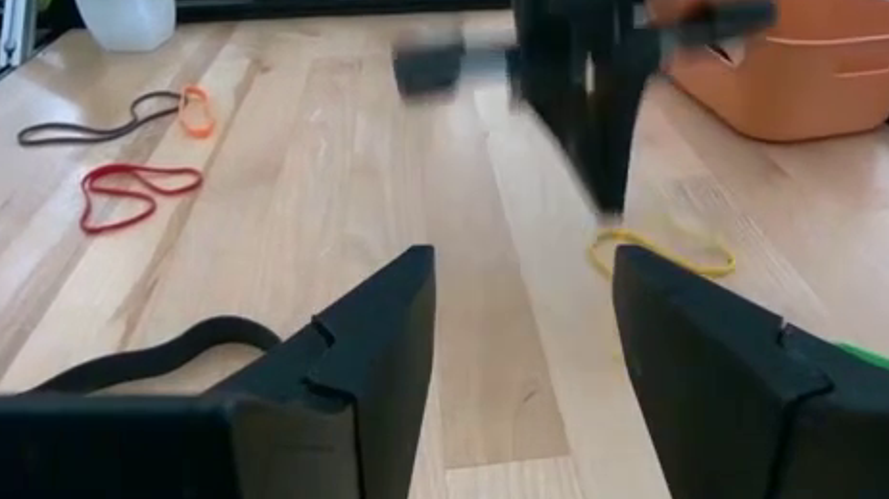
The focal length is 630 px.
Operator: Advance the TCP 14cm along its approach direction: would it remain short of the small shallow orange plastic bin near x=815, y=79? Format: JSON
Robot: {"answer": true}
Operator: Is the small shallow orange plastic bin on the left or right of the gripper as seen in the photo? Format: JSON
Robot: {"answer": "right"}
